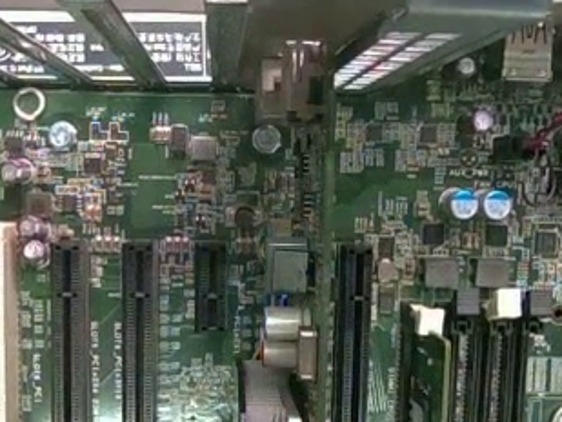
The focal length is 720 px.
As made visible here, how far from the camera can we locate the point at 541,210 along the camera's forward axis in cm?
21.5

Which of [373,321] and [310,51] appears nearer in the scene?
[310,51]

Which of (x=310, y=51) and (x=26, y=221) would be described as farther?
(x=26, y=221)

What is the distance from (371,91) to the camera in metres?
0.20

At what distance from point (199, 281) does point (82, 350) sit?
0.132ft

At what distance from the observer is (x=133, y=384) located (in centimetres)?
20.7

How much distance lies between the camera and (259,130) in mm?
205

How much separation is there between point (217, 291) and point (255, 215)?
0.081ft

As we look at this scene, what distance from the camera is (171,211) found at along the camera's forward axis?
20.6cm

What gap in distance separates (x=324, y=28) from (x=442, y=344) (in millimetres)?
97

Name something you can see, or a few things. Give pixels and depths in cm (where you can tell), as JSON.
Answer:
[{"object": "gpu", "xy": [273, 419]}, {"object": "green motherboard", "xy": [422, 175], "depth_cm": 21.2}]

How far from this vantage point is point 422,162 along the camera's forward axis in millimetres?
211

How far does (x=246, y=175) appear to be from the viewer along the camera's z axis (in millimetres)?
207

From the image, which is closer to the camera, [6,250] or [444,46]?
[444,46]

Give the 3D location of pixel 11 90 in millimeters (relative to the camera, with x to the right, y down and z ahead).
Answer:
(-77, -34, 200)

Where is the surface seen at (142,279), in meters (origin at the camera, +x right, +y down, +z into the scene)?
(-0.040, 0.020, 0.204)

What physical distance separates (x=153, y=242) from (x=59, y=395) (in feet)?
0.17

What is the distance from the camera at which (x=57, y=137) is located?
20.1 centimetres
